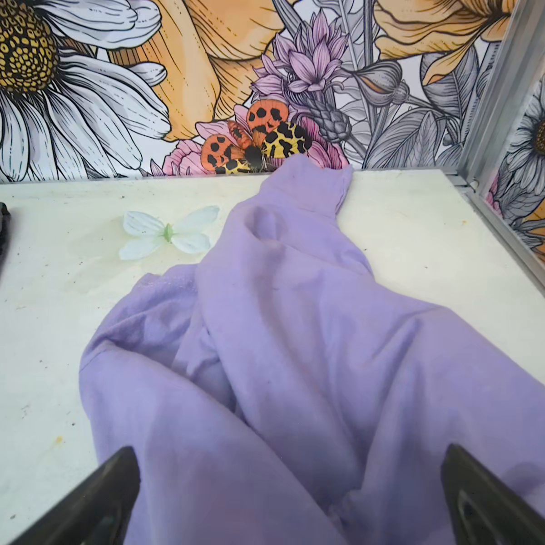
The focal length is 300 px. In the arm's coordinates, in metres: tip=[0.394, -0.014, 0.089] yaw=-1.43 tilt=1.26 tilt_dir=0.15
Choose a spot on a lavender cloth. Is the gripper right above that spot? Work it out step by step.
Lavender cloth: at (290, 388)
Spot straight below the gripper: (289, 521)
Gap right in the image ≈ 0.002 m
Gap up in the image ≈ 0.046 m
Image right, in the arm's axes = (cos(yaw), sin(yaw)) = (cos(-1.43), sin(-1.43)) = (0.140, -0.990)
Image up, in the arm's axes = (-sin(yaw), cos(yaw)) = (0.990, 0.140)
Move = gap right × image right + gap up × image up = 0.002 × (0.140, -0.990) + 0.046 × (0.990, 0.140) = (0.046, 0.004) m
New position = tip + move = (0.394, -0.014) + (0.046, 0.004) = (0.440, -0.010) m
Distance to move = √(0.046² + 0.004²) = 0.046 m
Lined up (within 0.02 m)? 0.046 ≥ 0.02, so no
